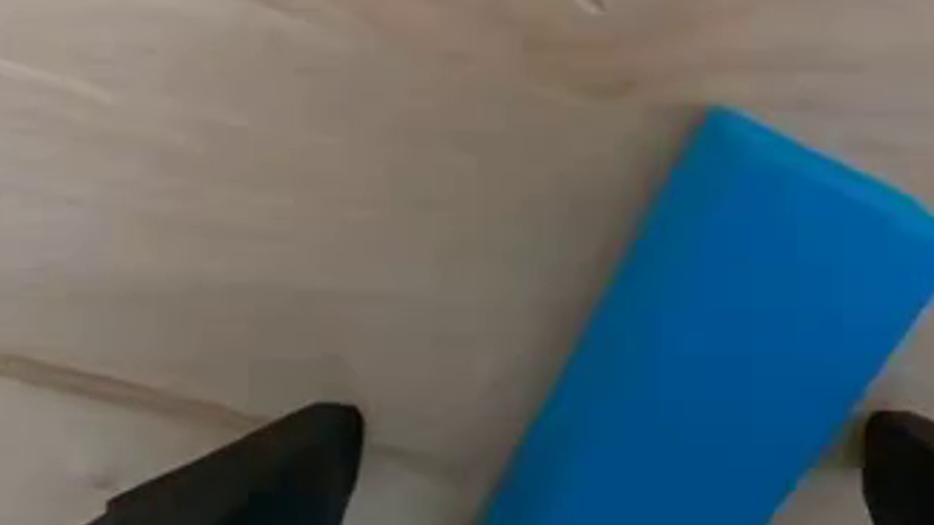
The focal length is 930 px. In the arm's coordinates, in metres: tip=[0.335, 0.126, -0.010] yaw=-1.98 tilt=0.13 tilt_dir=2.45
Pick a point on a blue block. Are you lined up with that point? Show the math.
Blue block: pixel (695, 418)
Where the gripper would land: (617, 437)
Offset right in the image ≈ 0.006 m
Offset up in the image ≈ 0.014 m
Image right, in the arm's axes = (cos(yaw), sin(yaw)) = (cos(-1.98), sin(-1.98)) = (-0.398, -0.917)
Image up, in the arm's axes = (-sin(yaw), cos(yaw)) = (0.917, -0.398)
Move = offset right · image right + offset up · image up = 0.006 · (-0.398, -0.917) + 0.014 · (0.917, -0.398) = (0.010, -0.011) m
Target = tip + move = (0.335, 0.126) + (0.010, -0.011) = (0.345, 0.115) m
Distance to move = √(0.010² + (-0.011)²) = 0.015 m
Lined up (within 0.02 m)? 0.015 < 0.02, so yes
